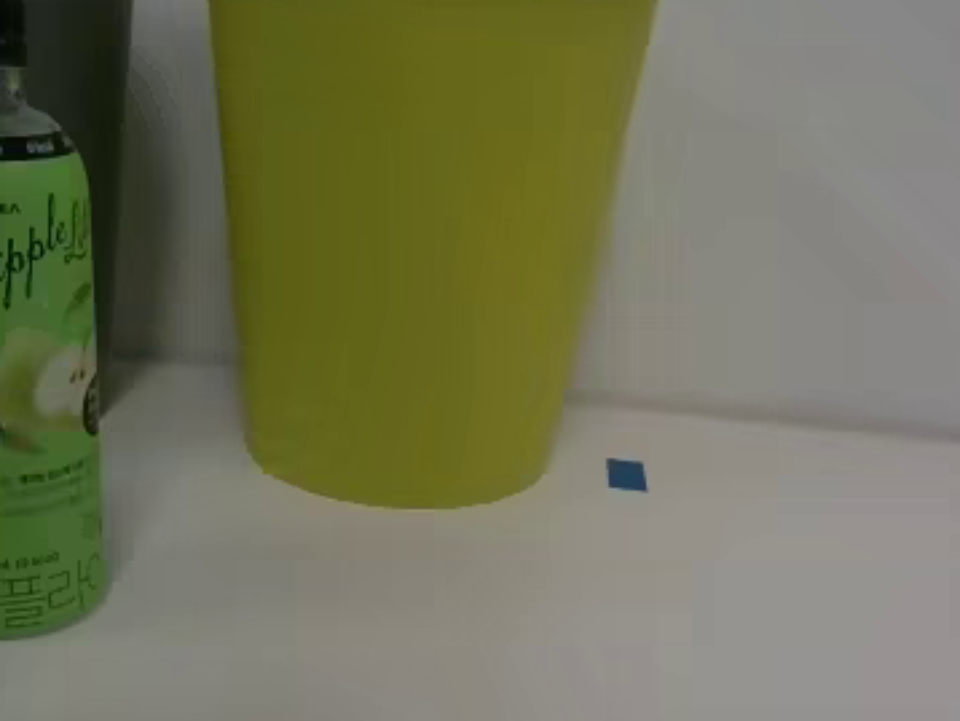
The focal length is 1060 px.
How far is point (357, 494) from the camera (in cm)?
48.5
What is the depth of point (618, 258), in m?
0.603
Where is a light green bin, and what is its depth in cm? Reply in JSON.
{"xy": [416, 202], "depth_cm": 42.0}
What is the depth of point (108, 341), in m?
0.557
